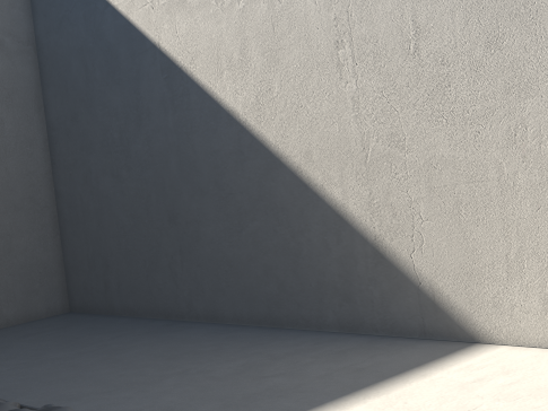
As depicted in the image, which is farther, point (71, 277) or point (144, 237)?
point (71, 277)

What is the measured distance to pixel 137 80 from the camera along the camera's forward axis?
6.17 metres

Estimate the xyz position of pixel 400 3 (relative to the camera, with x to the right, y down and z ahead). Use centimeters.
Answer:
(59, -95, 476)

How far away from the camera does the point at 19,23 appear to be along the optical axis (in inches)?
267

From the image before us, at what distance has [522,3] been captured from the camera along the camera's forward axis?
433cm

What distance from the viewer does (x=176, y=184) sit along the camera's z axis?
604 centimetres

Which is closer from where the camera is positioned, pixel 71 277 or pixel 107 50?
pixel 107 50

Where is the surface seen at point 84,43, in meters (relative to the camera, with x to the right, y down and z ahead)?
(-1.25, -1.07, 6.49)

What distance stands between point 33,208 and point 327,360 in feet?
9.72

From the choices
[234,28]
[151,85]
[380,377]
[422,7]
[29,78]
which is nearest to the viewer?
[380,377]

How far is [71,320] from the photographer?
664cm

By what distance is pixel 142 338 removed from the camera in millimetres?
5716

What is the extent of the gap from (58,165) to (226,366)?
2.68 m

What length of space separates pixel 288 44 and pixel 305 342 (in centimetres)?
156

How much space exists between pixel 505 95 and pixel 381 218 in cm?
92

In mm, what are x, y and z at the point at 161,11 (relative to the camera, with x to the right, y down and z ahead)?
(-676, -1159, 5932)

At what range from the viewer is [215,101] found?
5.71 meters

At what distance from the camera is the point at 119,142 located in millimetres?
6375

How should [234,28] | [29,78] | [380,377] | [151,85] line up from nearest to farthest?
[380,377], [234,28], [151,85], [29,78]

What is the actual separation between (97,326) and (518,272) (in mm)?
2842

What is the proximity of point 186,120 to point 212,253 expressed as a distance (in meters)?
0.80

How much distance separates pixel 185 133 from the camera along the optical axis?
19.4 ft

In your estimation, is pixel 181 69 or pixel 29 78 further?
pixel 29 78
